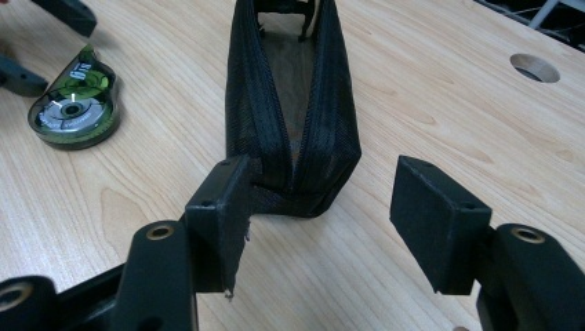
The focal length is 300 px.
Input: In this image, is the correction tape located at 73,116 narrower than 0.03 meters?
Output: nope
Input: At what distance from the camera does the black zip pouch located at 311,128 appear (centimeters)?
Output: 13.5 centimeters
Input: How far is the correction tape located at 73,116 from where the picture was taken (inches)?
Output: 7.4 inches
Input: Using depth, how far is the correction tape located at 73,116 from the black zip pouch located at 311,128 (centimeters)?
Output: 15.7 centimeters
